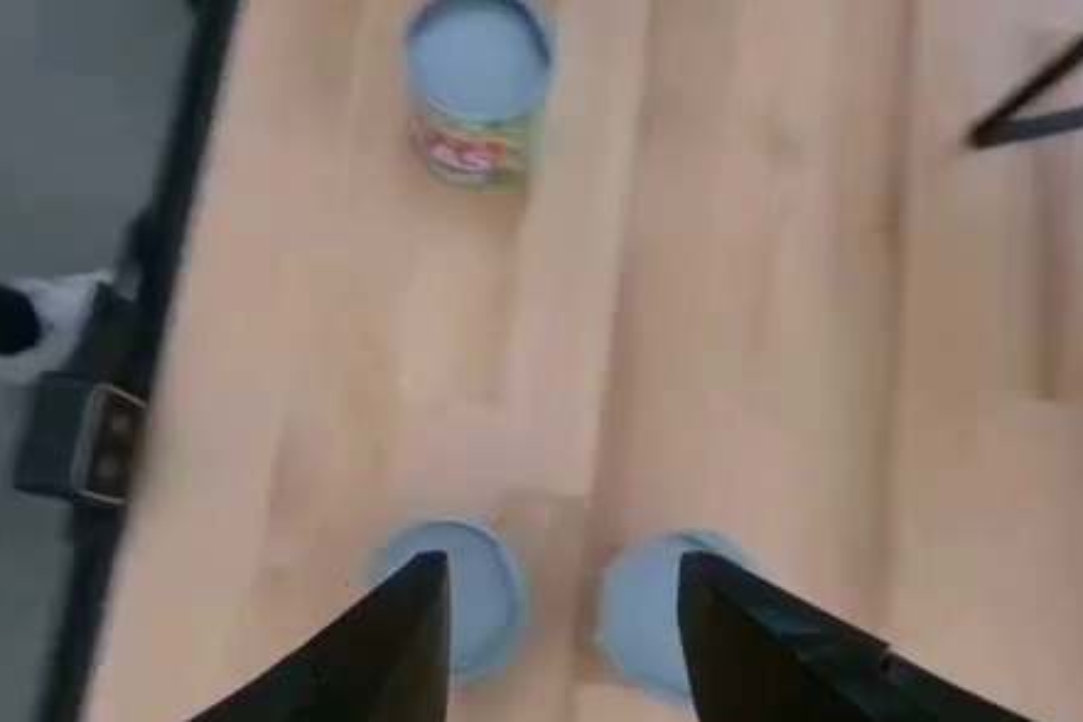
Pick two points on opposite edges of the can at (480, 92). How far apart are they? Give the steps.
Physical span ≈ 5.4 cm
Opposite edges: (411, 92), (543, 92)
Span in the image = 543 - 411 = 132 px
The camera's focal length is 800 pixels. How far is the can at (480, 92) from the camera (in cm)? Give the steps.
Depth = focal length * physical span / span in the image = 800 * 5.4 / 132 = 32.7 cm
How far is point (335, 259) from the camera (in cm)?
36.4
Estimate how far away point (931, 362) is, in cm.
38.0
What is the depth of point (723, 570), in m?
0.098
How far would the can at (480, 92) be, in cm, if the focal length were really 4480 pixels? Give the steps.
Depth = focal length * physical span / span in the image = 4480 * 5.4 / 132 = 183.3 cm
